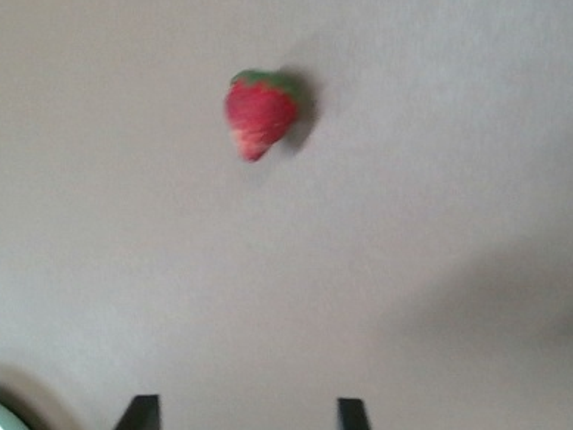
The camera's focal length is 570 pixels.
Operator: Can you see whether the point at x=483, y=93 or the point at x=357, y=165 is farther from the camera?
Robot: The point at x=357, y=165.
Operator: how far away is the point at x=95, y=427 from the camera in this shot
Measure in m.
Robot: 0.402 metres.
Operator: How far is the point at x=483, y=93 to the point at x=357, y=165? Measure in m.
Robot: 0.061 metres.
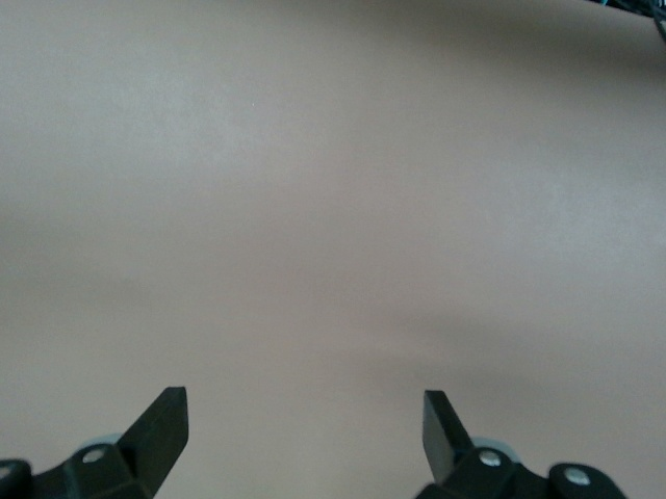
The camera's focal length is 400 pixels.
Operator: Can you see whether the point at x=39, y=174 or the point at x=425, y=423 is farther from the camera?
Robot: The point at x=39, y=174.
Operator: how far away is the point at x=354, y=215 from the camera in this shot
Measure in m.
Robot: 0.572 metres.
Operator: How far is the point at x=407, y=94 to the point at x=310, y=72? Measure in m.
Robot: 0.136 metres.
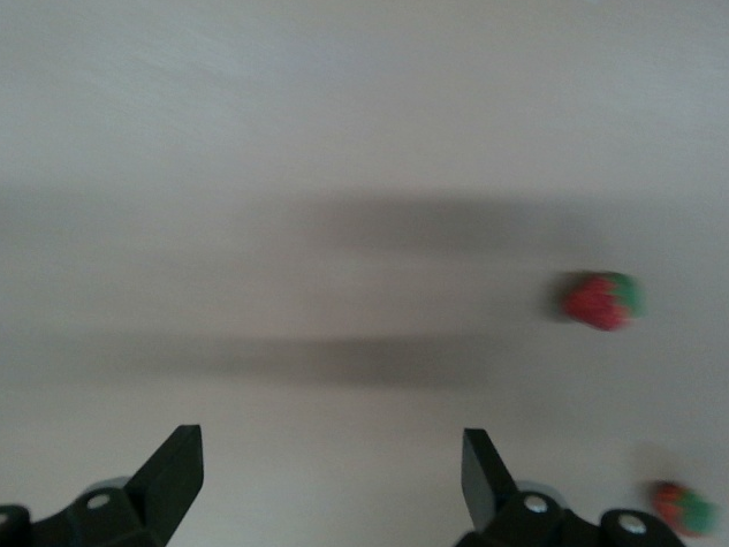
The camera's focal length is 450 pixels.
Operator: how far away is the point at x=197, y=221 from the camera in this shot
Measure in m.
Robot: 0.245 metres.
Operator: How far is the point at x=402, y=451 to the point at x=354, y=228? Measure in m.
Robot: 0.152 metres.
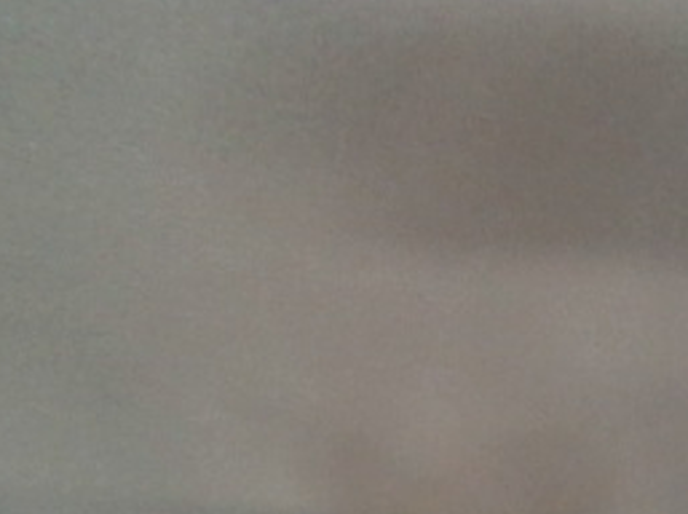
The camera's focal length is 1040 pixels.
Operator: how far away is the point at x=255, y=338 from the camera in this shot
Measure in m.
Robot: 0.157 metres.
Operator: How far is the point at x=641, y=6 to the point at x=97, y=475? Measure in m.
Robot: 0.109 metres.
